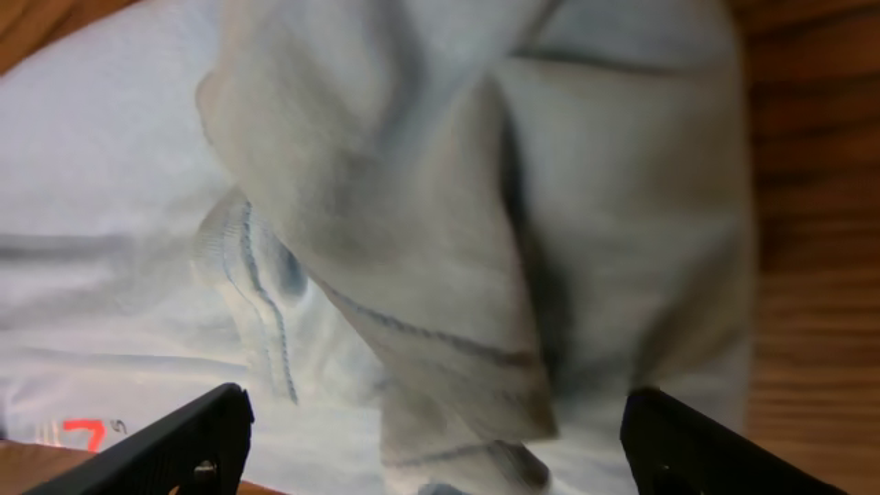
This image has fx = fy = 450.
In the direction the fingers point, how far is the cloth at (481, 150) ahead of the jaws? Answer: That'd be 0.018 metres.
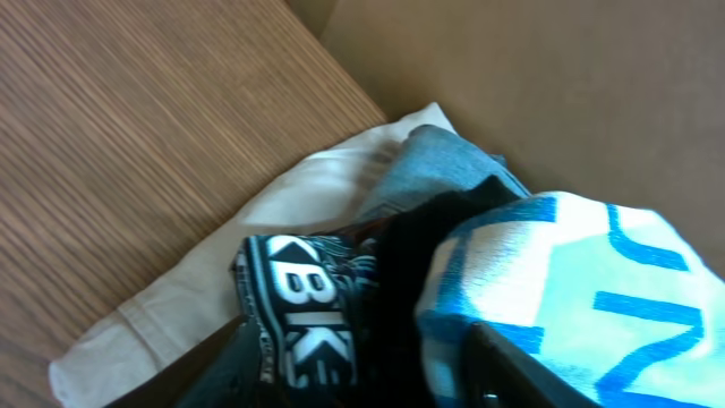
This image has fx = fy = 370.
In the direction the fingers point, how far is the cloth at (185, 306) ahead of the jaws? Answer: That'd be 0.051 metres.
